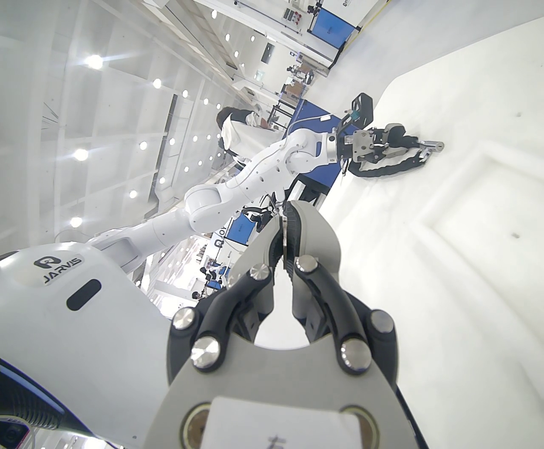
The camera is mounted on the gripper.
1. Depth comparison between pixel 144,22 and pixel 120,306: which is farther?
Pixel 144,22.
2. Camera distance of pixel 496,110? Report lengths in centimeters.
29.5cm.
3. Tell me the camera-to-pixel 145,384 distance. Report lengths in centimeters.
32.9cm.
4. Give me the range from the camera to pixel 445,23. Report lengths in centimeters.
152.5cm.
